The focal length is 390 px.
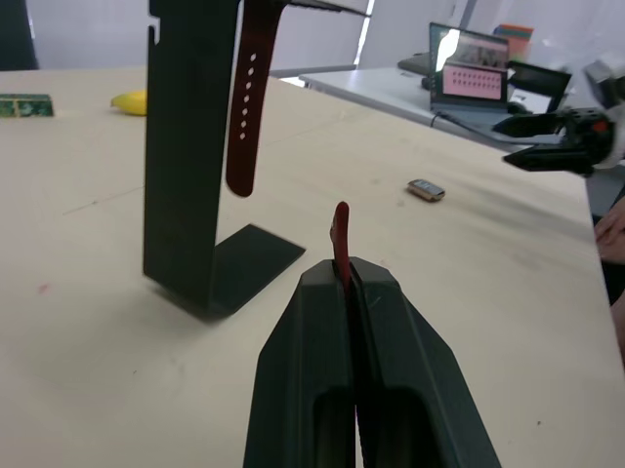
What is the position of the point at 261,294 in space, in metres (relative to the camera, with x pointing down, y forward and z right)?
(0.040, 0.253, -0.033)

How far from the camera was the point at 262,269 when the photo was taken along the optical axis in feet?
0.894

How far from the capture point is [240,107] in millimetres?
192

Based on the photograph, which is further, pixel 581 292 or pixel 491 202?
pixel 491 202

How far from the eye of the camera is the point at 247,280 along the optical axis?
25.9cm

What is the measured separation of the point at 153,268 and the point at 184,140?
0.270ft

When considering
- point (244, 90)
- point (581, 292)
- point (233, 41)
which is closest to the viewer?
point (233, 41)

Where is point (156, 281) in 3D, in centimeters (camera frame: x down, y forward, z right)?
(2.7, 22.1, -8.9)

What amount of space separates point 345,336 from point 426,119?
107.2 centimetres

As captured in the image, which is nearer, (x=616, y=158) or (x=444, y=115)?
(x=616, y=158)

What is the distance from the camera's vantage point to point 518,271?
34.2 centimetres

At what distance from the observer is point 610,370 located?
0.255 metres

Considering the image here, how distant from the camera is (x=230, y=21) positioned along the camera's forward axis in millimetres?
142

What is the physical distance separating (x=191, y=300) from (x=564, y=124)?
1.551ft

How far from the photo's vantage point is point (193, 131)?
0.551 feet

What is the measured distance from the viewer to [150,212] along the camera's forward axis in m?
0.199

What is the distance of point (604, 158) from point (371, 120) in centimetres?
38.7

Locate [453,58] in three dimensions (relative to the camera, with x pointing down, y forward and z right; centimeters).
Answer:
(-52.4, 112.6, 42.3)

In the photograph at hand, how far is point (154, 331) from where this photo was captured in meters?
0.210

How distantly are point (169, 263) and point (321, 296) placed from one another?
0.159 metres

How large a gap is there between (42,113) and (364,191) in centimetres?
37.6

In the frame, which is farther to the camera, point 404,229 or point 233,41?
point 404,229

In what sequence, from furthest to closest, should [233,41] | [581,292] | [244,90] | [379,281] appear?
[581,292]
[244,90]
[233,41]
[379,281]
